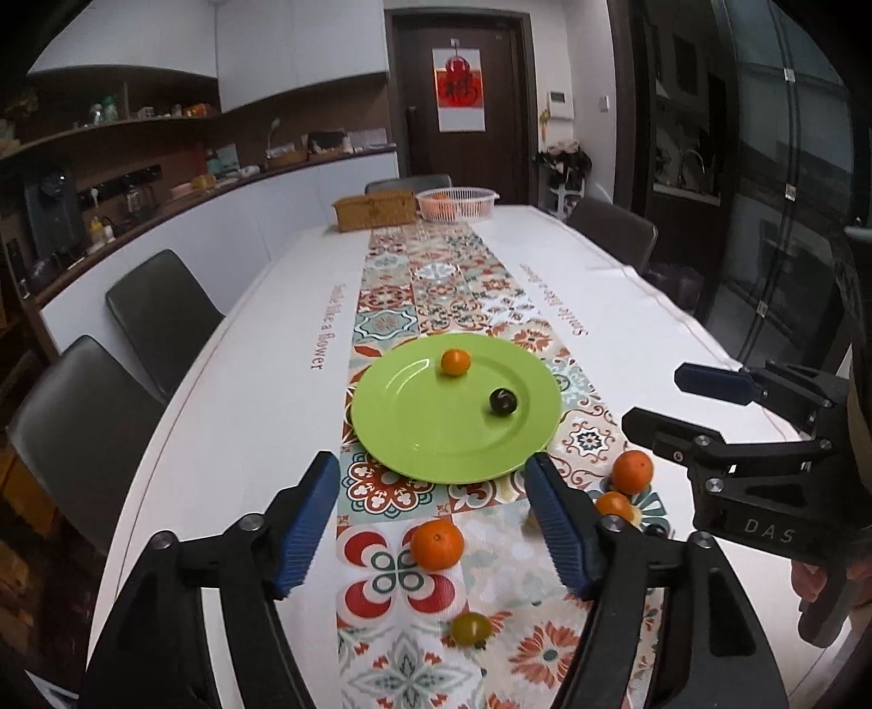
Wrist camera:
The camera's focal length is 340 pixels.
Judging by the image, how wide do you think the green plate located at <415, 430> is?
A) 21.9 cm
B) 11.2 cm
A
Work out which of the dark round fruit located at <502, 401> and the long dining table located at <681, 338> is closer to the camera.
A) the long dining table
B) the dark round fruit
B
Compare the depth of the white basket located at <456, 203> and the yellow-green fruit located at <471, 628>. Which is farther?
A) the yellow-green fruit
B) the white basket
B
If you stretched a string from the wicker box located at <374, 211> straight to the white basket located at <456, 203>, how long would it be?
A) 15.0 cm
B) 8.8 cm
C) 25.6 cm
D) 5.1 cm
C
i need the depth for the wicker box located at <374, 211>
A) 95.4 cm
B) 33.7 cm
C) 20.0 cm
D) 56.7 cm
A
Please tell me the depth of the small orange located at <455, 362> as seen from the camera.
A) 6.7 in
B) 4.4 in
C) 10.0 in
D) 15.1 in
D
